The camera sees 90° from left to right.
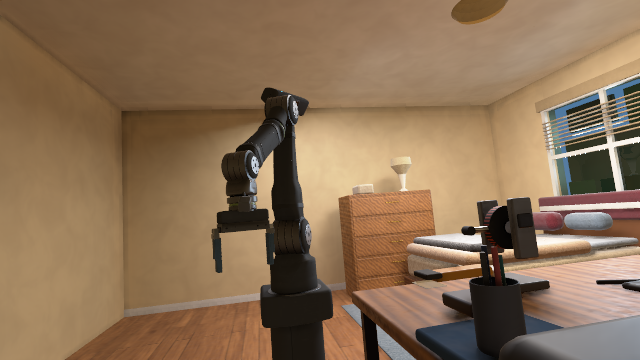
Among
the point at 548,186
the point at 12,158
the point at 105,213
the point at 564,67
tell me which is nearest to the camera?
the point at 12,158

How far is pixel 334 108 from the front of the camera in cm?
494.5

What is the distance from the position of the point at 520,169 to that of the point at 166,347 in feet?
16.75

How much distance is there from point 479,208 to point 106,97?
429.9 cm

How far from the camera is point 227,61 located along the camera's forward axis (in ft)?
10.72

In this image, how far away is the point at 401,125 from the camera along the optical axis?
16.789 ft

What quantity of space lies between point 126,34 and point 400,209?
3.36 metres

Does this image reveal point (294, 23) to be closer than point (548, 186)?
Yes

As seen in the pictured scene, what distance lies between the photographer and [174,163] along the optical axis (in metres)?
4.42

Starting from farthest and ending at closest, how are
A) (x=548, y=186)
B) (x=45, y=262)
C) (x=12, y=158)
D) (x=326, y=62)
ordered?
(x=548, y=186) → (x=326, y=62) → (x=45, y=262) → (x=12, y=158)

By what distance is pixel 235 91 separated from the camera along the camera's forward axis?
13.238 feet

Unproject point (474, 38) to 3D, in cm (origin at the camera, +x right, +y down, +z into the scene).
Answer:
(153.7, -140.8, 320.7)

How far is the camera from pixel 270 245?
2.508 feet

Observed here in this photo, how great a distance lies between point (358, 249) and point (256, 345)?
161.3cm

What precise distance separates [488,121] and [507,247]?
4.91 meters

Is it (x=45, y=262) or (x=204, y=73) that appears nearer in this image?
(x=45, y=262)

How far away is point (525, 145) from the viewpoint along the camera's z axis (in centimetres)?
474.2

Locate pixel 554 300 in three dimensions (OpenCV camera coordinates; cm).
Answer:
(72.6, 37.3, 99.8)

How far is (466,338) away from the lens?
27.43 inches

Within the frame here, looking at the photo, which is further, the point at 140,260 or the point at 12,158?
the point at 140,260

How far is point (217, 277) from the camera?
4343 millimetres

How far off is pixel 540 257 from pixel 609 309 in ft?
7.56

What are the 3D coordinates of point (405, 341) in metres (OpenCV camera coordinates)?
(0.219, 0.414, 0.827)
